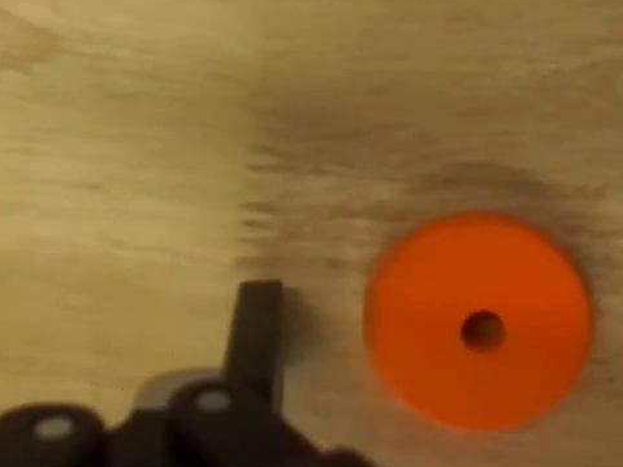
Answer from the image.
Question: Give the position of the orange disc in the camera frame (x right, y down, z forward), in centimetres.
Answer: (2.7, 1.5, 15.7)

